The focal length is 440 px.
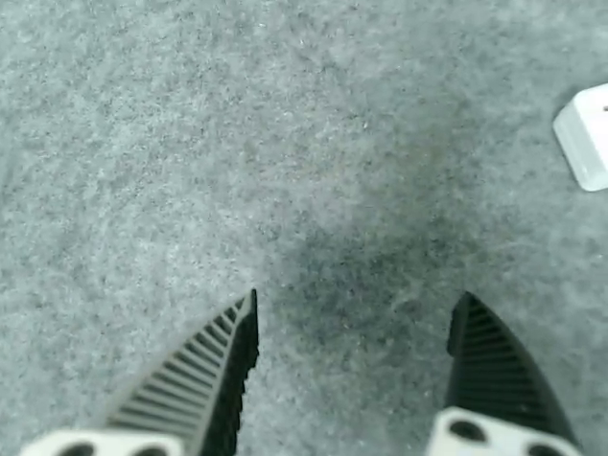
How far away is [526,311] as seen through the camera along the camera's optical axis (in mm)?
131

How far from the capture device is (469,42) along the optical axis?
136mm

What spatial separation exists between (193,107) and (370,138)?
60 millimetres

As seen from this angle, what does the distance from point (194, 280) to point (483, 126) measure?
103 millimetres

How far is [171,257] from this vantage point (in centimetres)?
14.2

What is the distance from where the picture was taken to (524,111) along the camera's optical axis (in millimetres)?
134

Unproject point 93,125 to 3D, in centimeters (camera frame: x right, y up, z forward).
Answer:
(-7.3, 3.6, 14.9)

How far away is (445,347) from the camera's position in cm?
12.9

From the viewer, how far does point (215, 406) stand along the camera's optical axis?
8.3cm

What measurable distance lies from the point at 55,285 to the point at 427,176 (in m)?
0.127

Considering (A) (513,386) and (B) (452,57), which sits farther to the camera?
(B) (452,57)

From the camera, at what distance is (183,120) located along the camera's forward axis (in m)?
0.146

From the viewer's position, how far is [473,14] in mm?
137

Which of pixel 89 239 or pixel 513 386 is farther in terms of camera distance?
pixel 89 239

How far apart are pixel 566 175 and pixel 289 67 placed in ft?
0.301

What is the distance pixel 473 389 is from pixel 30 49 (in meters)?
0.178

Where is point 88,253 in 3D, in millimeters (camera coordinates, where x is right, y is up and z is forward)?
(-72, -9, 145)

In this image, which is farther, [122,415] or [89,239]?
[89,239]

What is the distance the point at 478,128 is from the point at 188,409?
11.3cm

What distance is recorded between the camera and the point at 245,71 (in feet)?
0.474

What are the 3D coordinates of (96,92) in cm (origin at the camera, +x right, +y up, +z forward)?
(-7.2, 4.7, 15.0)
